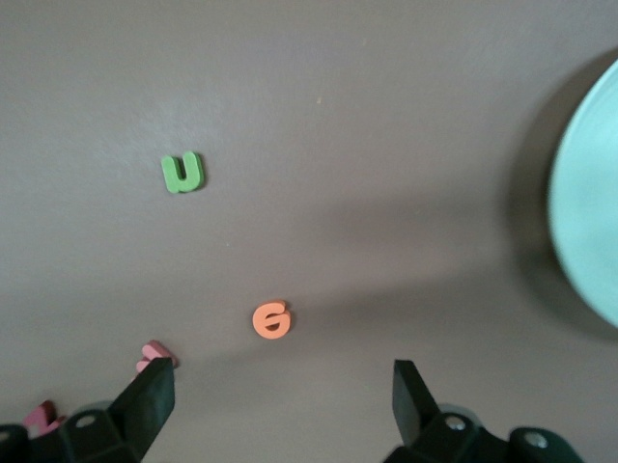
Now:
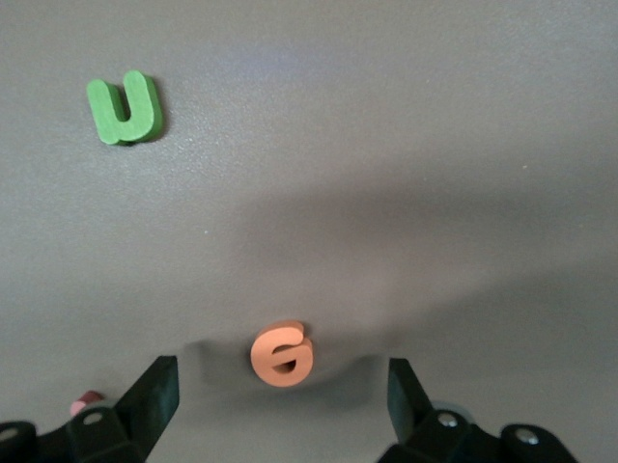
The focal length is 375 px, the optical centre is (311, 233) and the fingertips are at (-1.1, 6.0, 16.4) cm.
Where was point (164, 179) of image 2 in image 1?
[203, 213]
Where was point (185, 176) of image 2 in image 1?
[217, 210]
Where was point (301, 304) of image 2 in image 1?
[285, 288]
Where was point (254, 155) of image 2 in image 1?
[260, 197]
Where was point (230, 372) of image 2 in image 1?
[239, 330]
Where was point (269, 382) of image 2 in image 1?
[263, 336]
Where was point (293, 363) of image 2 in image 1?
[278, 325]
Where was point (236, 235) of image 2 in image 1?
[246, 247]
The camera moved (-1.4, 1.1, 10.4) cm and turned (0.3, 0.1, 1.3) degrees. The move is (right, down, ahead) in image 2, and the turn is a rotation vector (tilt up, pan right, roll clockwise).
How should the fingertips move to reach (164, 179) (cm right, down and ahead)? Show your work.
Same point in image 1: (203, 213)
Lens distortion: small
Corrected for the turn = (203, 213) rotated by (-0.3, -0.1, -1.3) degrees = (202, 217)
Disparity in x = 202 − 164 = 38 px
Pixels from centre = 202 − 311 = -109 px
Depth = (focal length × move right − pixels from centre × move ahead) ÷ disparity = (375 × (-1.4) − (-109) × 10.4) ÷ 38 = (-525 − (-1133.6)) ÷ 38 = 608.6 ÷ 38 = 16.0 cm
Right of the camera = (x − centre x) × depth ÷ focal length = (164 − 311) × 16.0 ÷ 375 = -6.3 cm
Down from the camera = (y − centre y) × depth ÷ focal length = (179 − 233) × 16.0 ÷ 375 = -2.3 cm
Offset = (right, down, depth) − fingertips = (-6.3, -2.3, 16.0) − (-1.1, 6.0, 16.4) = (-5.2, -8.3, -0.4) cm
Would the fingertips close on that exact spot? no
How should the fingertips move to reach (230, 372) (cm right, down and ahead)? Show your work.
Same point in image 1: (239, 330)
Lens distortion: small
Corrected for the turn = (239, 330) rotated by (-0.3, -0.1, -1.3) degrees = (240, 334)
Disparity in y = 334 − 372 = -38 px
Pixels from centre = 334 − 233 = 101 px
Depth = (focal length × move down − pixels from centre × move ahead) ÷ disparity = (375 × 1.1 − 101 × 10.4) ÷ (-38) = (412.5 − 1050.4) ÷ (-38) = -637.9 ÷ (-38) = 16.8 cm
Right of the camera = (x − centre x) × depth ÷ focal length = (230 − 311) × 16.8 ÷ 375 = -3.6 cm
Down from the camera = (y − centre y) × depth ÷ focal length = (372 − 233) × 16.8 ÷ 375 = 6.2 cm
Offset = (right, down, depth) − fingertips = (-3.6, 6.2, 16.8) − (-1.1, 6.0, 16.4) = (-2.5, 0.2, 0.4) cm
Would the fingertips close on that exact spot? maybe
